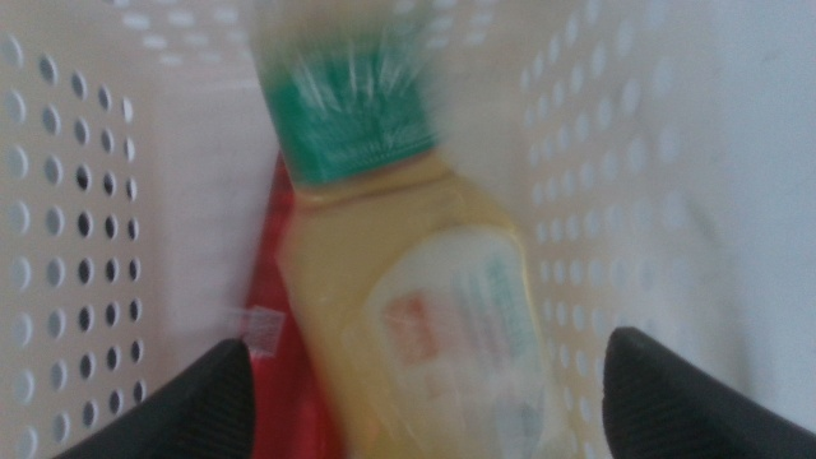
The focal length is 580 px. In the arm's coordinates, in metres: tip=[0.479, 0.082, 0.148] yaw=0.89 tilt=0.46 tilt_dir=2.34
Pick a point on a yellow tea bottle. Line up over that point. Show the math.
Yellow tea bottle: at (403, 255)
Where the gripper would land: (411, 329)
Gap right in the image ≈ -0.001 m
Gap up in the image ≈ 0.027 m
Image right, in the arm's axes = (cos(yaw), sin(yaw)) = (cos(0.89), sin(0.89)) = (0.629, 0.777)
Image up, in the arm's axes = (-sin(yaw), cos(yaw)) = (-0.777, 0.629)
Move = gap right · image right + gap up · image up = -0.001 · (0.629, 0.777) + 0.027 · (-0.777, 0.629) = (-0.022, 0.016) m
Target = tip + move = (0.479, 0.082) + (-0.022, 0.016) = (0.457, 0.098) m
Length of the move = √((-0.022)² + 0.016²) = 0.027 m
Lined up before the move (within 0.02 m)? 0.027 ≥ 0.02, so no
